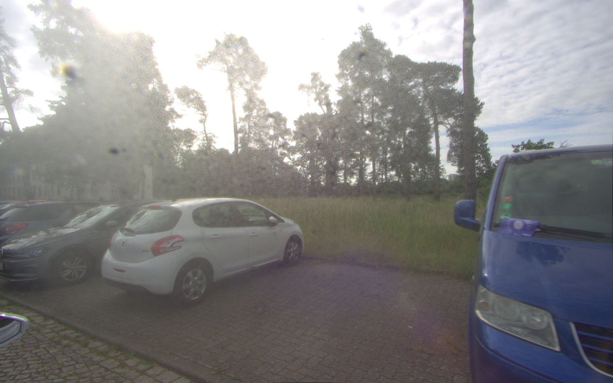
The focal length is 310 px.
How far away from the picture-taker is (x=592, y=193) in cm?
432

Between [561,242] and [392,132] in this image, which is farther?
[392,132]

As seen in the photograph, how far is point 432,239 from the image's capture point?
7.91m

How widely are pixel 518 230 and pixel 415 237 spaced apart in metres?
6.31

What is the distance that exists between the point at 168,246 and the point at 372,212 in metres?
9.29

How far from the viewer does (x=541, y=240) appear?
201 centimetres

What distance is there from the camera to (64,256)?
18.3 ft

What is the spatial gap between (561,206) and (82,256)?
728 cm

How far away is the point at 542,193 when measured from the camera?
3204mm

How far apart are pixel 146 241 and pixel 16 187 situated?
99305 mm

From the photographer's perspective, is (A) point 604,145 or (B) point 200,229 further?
(B) point 200,229

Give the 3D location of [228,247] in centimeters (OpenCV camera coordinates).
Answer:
(-126, 77, 504)

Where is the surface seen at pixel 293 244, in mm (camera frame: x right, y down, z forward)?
(-282, 952, 6639)

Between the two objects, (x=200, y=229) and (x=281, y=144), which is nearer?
(x=200, y=229)

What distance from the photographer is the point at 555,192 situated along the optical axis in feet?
10.3

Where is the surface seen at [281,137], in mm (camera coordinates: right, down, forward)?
(-5039, -11259, 61661)

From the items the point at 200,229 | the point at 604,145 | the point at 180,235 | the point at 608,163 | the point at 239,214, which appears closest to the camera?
the point at 608,163

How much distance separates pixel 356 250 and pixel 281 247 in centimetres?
184

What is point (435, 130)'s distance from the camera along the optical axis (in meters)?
43.1

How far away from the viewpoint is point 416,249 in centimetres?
659

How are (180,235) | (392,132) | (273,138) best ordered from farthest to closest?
1. (273,138)
2. (392,132)
3. (180,235)

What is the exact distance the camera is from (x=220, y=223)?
5.10 m

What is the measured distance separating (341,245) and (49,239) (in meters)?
5.76
